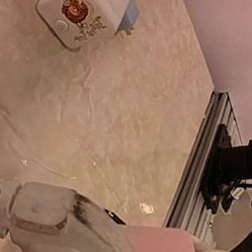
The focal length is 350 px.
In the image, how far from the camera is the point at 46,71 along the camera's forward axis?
292mm

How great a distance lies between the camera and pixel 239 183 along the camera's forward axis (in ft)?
2.00

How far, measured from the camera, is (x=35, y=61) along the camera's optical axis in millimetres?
283

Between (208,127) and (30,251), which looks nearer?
(30,251)

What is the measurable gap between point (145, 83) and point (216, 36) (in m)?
0.33

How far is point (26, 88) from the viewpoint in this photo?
27.0cm

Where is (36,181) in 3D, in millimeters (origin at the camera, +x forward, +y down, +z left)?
(265, 43, 70)

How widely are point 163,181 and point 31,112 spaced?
0.768ft

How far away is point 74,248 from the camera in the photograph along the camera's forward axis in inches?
3.24

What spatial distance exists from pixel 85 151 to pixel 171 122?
204 millimetres

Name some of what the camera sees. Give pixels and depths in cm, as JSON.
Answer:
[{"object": "white plug", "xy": [69, 249], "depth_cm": 8.2}]

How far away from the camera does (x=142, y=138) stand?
421 mm

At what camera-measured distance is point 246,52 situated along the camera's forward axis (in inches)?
27.68

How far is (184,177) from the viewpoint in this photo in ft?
1.70

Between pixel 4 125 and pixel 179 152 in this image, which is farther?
pixel 179 152

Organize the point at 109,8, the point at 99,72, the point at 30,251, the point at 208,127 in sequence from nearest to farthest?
the point at 30,251, the point at 109,8, the point at 99,72, the point at 208,127

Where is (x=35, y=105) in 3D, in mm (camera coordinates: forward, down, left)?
(276, -17, 73)

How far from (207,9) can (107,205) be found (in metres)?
0.50
